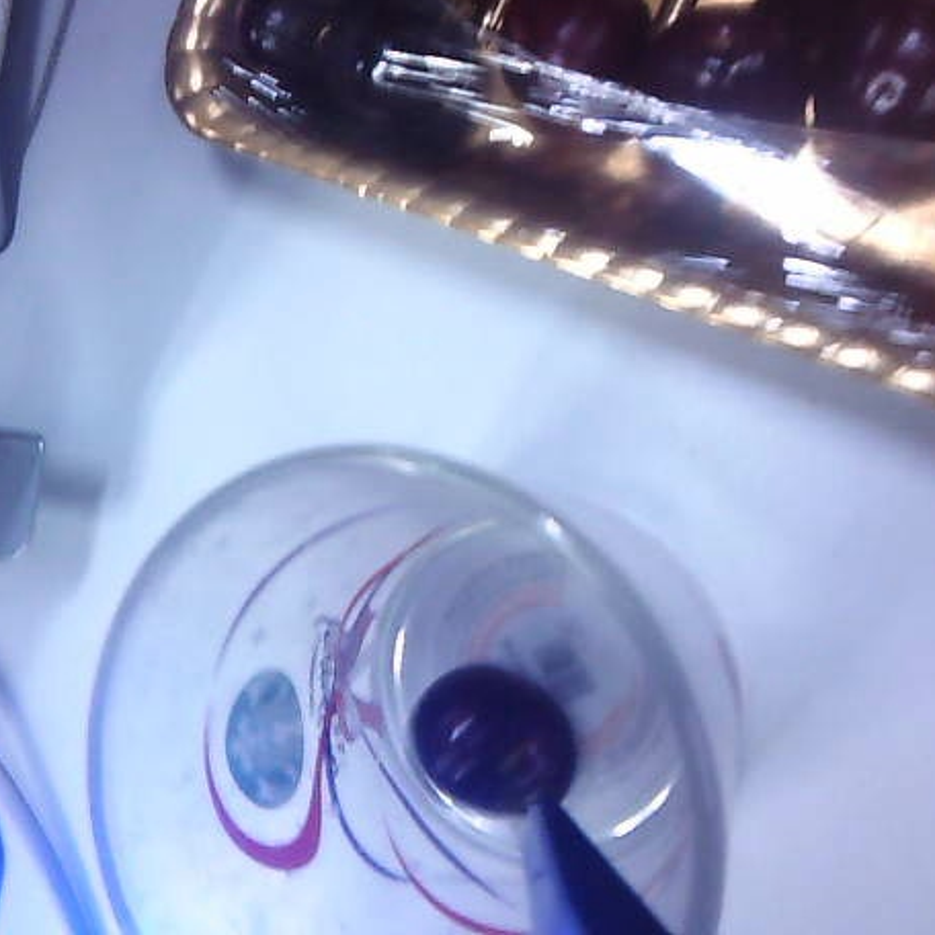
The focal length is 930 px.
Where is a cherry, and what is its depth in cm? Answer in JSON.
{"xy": [730, 58], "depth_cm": 15.9}
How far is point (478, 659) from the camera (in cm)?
18.6
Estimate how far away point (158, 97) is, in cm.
24.3
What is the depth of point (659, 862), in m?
0.17
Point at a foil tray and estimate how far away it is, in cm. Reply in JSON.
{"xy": [825, 320], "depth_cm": 15.1}
